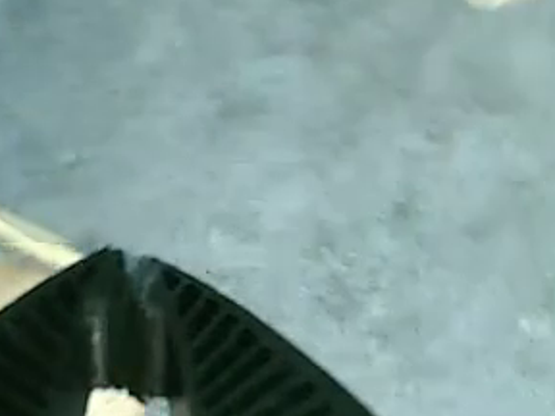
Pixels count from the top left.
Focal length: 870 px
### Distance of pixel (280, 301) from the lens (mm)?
227 millimeters

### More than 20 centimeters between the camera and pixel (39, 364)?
no

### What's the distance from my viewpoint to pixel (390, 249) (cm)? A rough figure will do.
23 centimeters

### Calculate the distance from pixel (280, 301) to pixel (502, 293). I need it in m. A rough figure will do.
0.06 meters

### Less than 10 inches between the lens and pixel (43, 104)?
yes

